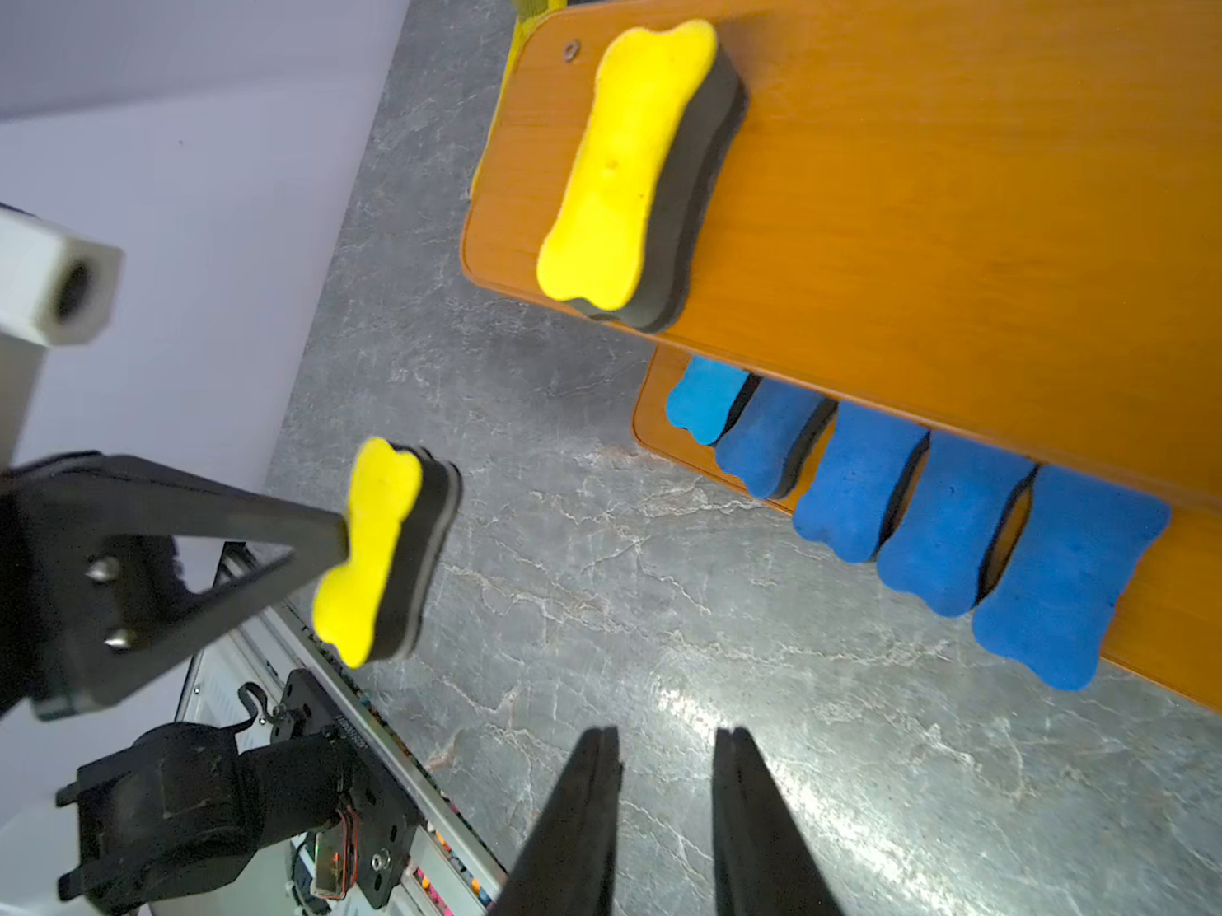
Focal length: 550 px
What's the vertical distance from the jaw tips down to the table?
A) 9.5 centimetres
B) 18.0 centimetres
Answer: B
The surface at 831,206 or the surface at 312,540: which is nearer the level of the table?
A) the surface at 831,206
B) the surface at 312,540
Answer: A
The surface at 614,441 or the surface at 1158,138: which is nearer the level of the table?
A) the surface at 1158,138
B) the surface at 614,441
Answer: B
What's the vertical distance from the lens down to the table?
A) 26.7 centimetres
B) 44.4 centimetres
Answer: A
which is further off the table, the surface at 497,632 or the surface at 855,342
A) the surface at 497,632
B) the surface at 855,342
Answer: B
